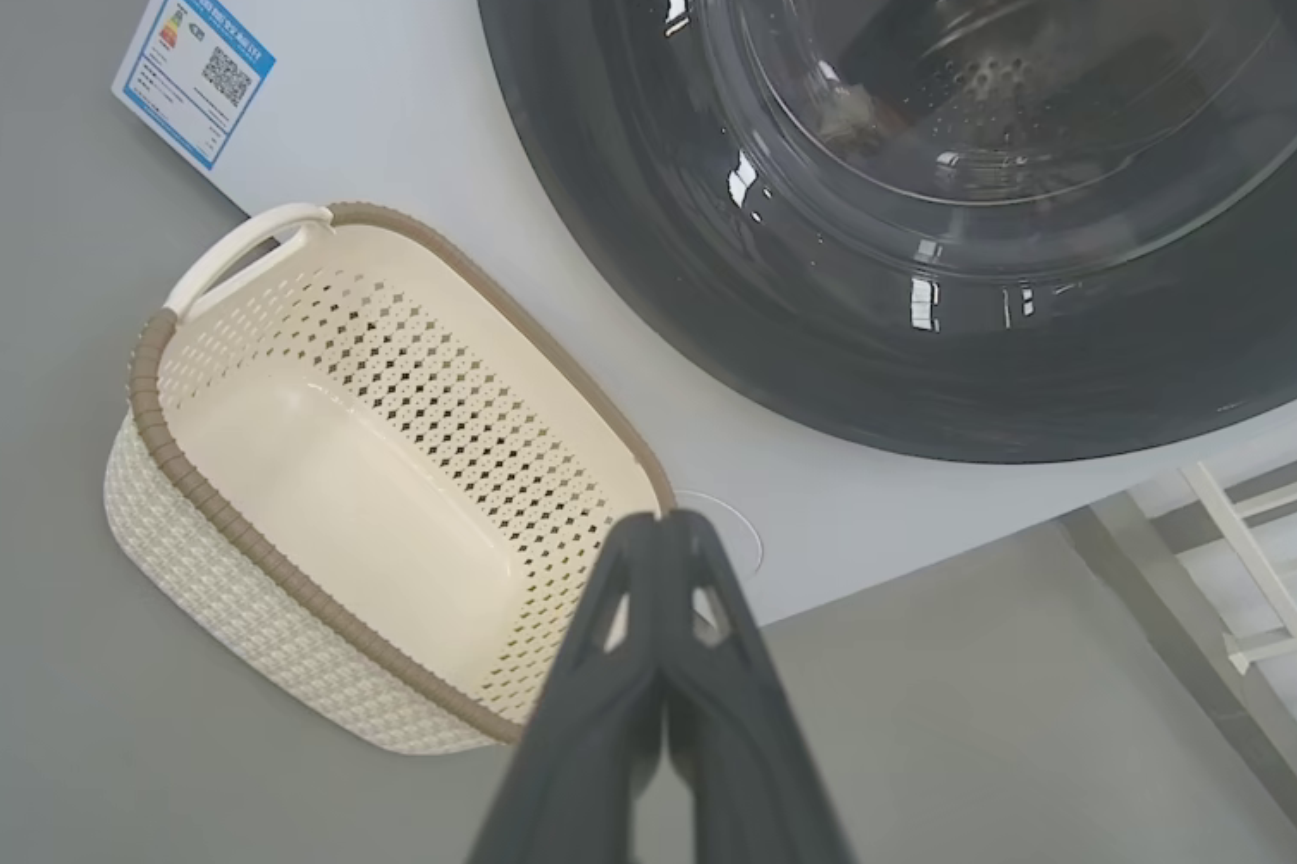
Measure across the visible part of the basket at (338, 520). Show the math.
Physical span ≈ 23.1 cm
Edge pixels: (238, 655), (506, 297)
Span in the image = √((506 - 238)² + (655 - 297)²) = 447 px
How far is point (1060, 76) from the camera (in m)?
0.390
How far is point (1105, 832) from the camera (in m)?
1.049
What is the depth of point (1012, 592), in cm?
117.2
